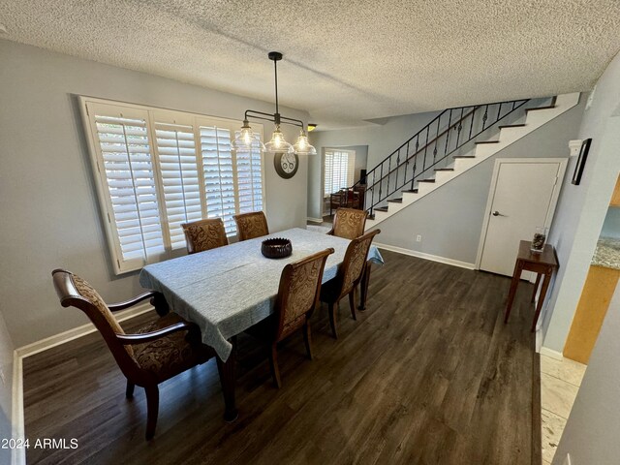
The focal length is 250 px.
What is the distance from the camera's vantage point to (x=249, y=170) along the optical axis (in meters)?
3.49

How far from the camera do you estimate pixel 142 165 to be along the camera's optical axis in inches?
97.7

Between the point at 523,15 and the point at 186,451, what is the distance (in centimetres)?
319

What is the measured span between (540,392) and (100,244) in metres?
3.93

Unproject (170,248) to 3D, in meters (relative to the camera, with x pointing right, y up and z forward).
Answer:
(-1.60, -0.18, 2.84)

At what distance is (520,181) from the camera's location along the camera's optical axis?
11.5ft

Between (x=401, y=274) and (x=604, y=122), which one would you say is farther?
(x=401, y=274)

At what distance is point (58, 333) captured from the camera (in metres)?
2.29

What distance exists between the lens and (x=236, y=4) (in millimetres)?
1393

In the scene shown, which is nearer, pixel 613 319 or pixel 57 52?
pixel 613 319

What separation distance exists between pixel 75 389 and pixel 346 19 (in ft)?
10.3

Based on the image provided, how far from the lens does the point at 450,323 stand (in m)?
2.64

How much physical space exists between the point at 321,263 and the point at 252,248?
1.08 meters

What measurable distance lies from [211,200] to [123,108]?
1218 millimetres

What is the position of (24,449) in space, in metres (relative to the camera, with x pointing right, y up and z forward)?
(-1.63, -1.24, 1.42)

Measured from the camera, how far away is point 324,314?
9.33 ft

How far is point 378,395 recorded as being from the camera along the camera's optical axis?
5.92 feet

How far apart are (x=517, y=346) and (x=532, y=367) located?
0.87 ft

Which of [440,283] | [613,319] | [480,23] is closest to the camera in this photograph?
[613,319]

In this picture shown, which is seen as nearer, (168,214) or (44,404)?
(44,404)

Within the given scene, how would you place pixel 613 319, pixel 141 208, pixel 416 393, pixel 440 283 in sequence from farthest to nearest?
pixel 440 283
pixel 141 208
pixel 416 393
pixel 613 319

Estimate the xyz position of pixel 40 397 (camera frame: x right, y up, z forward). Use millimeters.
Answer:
(-1914, -1172, 1763)

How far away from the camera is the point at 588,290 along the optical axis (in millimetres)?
1971
